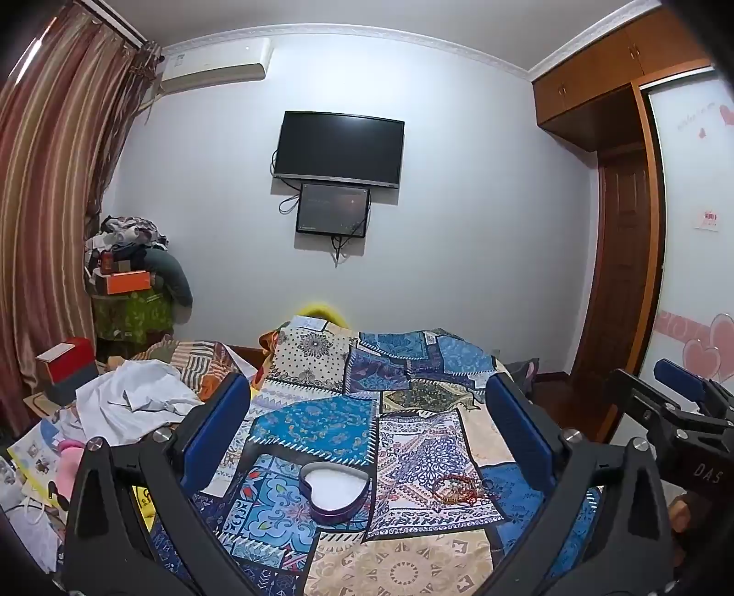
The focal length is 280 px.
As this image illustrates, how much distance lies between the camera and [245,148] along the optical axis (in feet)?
4.781

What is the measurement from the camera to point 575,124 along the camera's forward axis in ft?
4.337

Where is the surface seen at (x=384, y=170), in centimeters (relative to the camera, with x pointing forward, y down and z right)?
(150.6, -71.6, 9.5)

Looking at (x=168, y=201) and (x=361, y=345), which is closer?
(x=361, y=345)

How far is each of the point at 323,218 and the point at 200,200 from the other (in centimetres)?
83.0

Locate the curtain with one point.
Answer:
(50, 183)

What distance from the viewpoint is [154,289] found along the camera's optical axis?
4.247 feet

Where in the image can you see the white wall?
(458, 206)

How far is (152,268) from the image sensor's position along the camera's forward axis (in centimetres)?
124.4

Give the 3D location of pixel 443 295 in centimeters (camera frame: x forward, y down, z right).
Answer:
(174.7, -0.4, 48.0)

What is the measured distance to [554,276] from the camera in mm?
1806

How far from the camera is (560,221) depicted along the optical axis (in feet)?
5.684

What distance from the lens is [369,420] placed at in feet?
1.726

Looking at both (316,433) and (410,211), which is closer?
(316,433)

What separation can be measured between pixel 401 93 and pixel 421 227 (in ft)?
3.001

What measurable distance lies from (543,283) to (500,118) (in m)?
1.247

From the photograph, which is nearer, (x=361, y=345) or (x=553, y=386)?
(x=361, y=345)

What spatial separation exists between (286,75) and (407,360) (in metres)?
1.847

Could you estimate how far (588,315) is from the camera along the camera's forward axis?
1.772m
